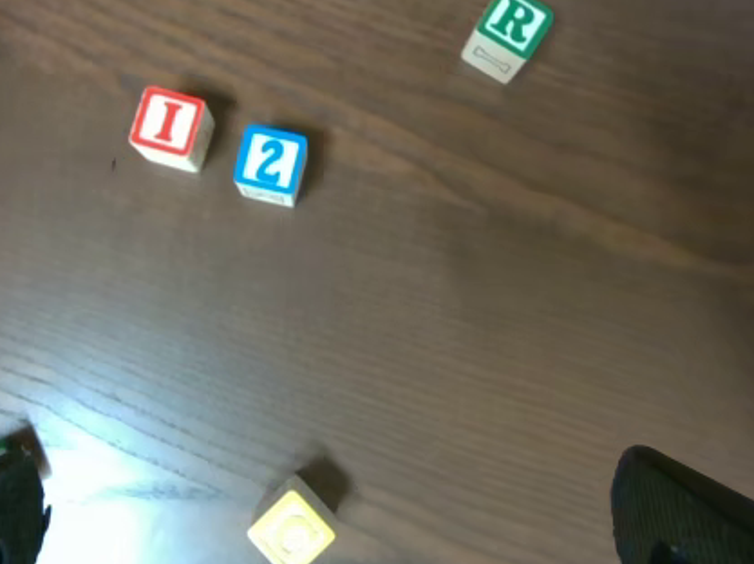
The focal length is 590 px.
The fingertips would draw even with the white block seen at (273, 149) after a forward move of 20.8cm.
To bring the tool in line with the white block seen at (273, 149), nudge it left.
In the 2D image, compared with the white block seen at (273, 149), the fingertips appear lower.
